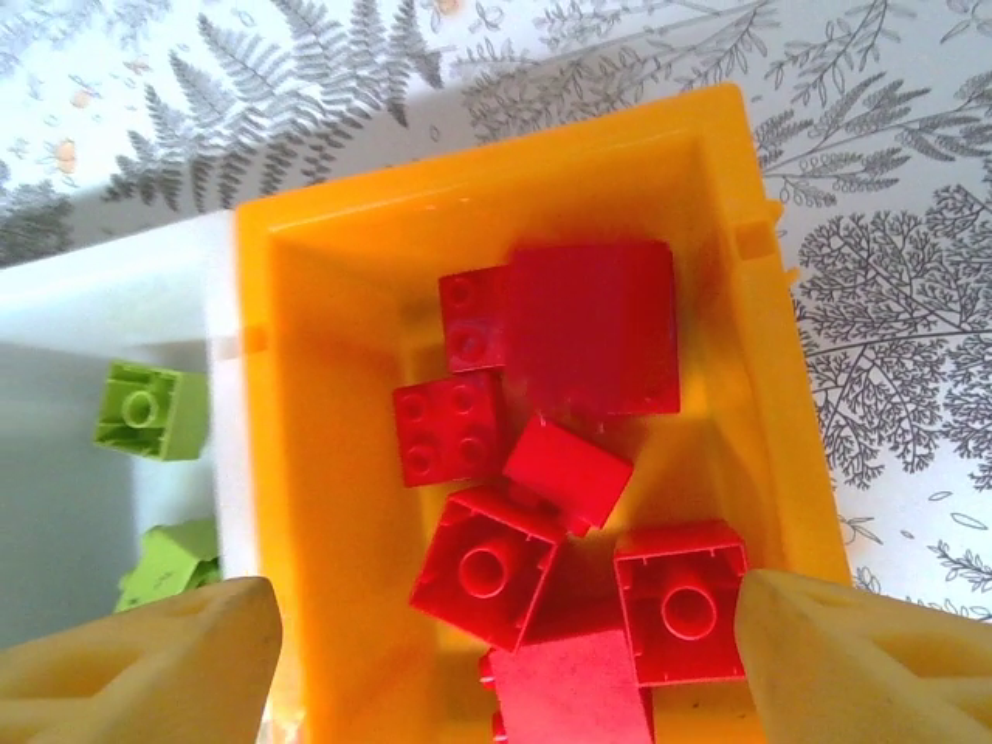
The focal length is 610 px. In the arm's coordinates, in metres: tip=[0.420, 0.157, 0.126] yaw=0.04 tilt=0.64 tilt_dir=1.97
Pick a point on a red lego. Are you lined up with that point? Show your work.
Red lego: at (493, 549)
Where the gripper would land if lowered straight down: (570, 547)
Gap right in the picture ≈ -0.019 m
Gap up in the picture ≈ 0.000 m
Picture right, in the arm's axes = (cos(yaw), sin(yaw)) = (cos(0.04), sin(0.04)) = (0.999, 0.040)
Picture up, in the arm's axes = (-sin(yaw), cos(yaw)) = (-0.040, 0.999)
Move = gap right × picture right + gap up × picture up = -0.019 × (0.999, 0.040) + 0.000 × (-0.040, 0.999) = (-0.019, -0.001) m
Goal = tip + move = (0.420, 0.157) + (-0.019, -0.001) = (0.401, 0.156) m
Length of the move = √((-0.019)² + (-0.001)²) = 0.019 m
Lined up (within 0.02 m)? 0.019 < 0.02, so yes
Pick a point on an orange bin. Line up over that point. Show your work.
Orange bin: at (346, 256)
Where the gripper would land if lowered straight down: (570, 547)
Gap right in the picture ≈ -0.053 m
Gap up in the picture ≈ 0.075 m
Picture right, in the arm's axes = (cos(yaw), sin(yaw)) = (cos(0.04), sin(0.04)) = (0.999, 0.040)
Picture up, in the arm's axes = (-sin(yaw), cos(yaw)) = (-0.040, 0.999)
Move = gap right × picture right + gap up × picture up = -0.053 × (0.999, 0.040) + 0.075 × (-0.040, 0.999) = (-0.056, 0.073) m
Goal = tip + move = (0.420, 0.157) + (-0.056, 0.073) = (0.364, 0.230) m
Length of the move = √((-0.056)² + 0.073²) = 0.092 m
Lined up before moving (within 0.02 m)? 0.092 ≥ 0.02, so no
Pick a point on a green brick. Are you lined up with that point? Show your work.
Green brick: at (152, 411)
Where the gripper would land if lowered straight down: (570, 547)
Gap right in the picture ≈ -0.153 m
Gap up in the picture ≈ 0.042 m
Picture right, in the arm's axes = (cos(yaw), sin(yaw)) = (cos(0.04), sin(0.04)) = (0.999, 0.040)
Picture up, in the arm's axes = (-sin(yaw), cos(yaw)) = (-0.040, 0.999)
Move = gap right × picture right + gap up × picture up = -0.153 × (0.999, 0.040) + 0.042 × (-0.040, 0.999) = (-0.155, 0.036) m
Goal = tip + move = (0.420, 0.157) + (-0.155, 0.036) = (0.265, 0.193) m
Length of the move = √((-0.155)² + 0.036²) = 0.159 m
Lined up (within 0.02 m)? 0.159 ≥ 0.02, so no
